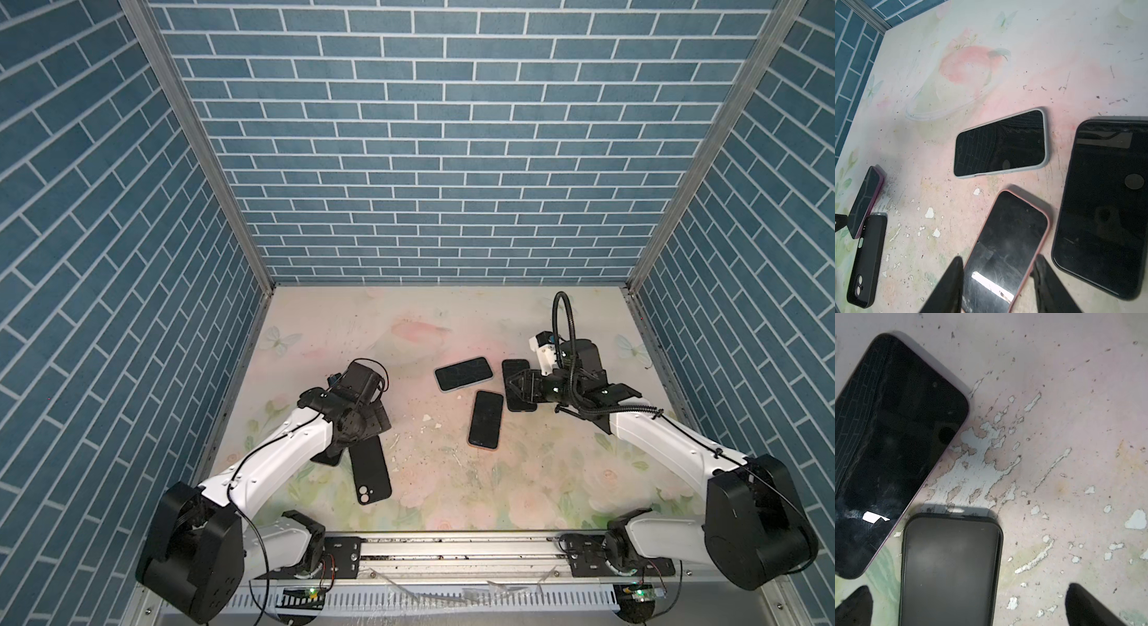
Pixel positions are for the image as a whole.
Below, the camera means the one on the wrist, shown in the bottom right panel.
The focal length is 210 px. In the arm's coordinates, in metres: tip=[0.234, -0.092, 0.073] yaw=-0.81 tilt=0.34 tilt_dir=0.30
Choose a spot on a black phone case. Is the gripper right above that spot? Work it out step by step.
Black phone case: at (950, 576)
Spot straight below the gripper: (952, 532)
Offset right in the picture: about -0.002 m
Offset up in the picture: about -0.034 m
Picture right, in the arm's axes = (cos(yaw), sin(yaw)) = (cos(-0.81), sin(-0.81)) = (0.689, -0.724)
Picture up, in the arm's axes = (-sin(yaw), cos(yaw)) = (0.724, 0.689)
Move = offset right * picture right + offset up * picture up = -0.002 * (0.689, -0.724) + (-0.034) * (0.724, 0.689) = (-0.026, -0.022) m
Goal = tip + move = (0.234, -0.092) + (-0.026, -0.022) = (0.208, -0.114) m
Length of the move = sqrt((-0.026)^2 + (-0.022)^2) = 0.034 m
Lined up (within 0.02 m)? 0.034 >= 0.02, so no
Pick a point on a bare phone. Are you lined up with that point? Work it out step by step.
Bare phone: at (867, 455)
Spot straight below the gripper: (952, 532)
Offset right in the picture: about -0.054 m
Offset up in the picture: about 0.056 m
Picture right, in the arm's axes = (cos(yaw), sin(yaw)) = (cos(-0.81), sin(-0.81)) = (0.689, -0.724)
Picture up, in the arm's axes = (-sin(yaw), cos(yaw)) = (0.724, 0.689)
Move = offset right * picture right + offset up * picture up = -0.054 * (0.689, -0.724) + 0.056 * (0.724, 0.689) = (0.003, 0.078) m
Goal = tip + move = (0.234, -0.092) + (0.003, 0.078) = (0.237, -0.014) m
Length of the move = sqrt(0.003^2 + 0.078^2) = 0.078 m
Lined up (within 0.02 m)? 0.078 >= 0.02, so no
